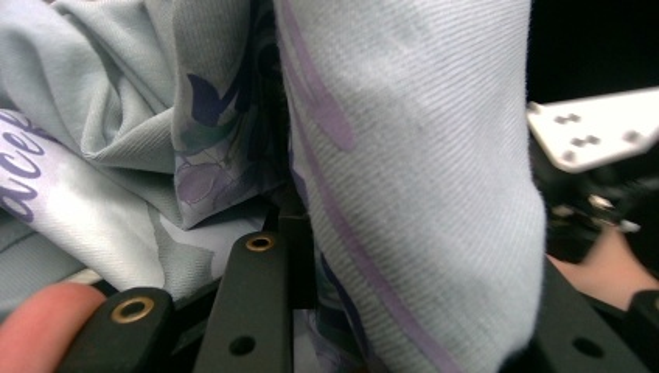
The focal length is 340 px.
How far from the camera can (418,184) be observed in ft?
0.164
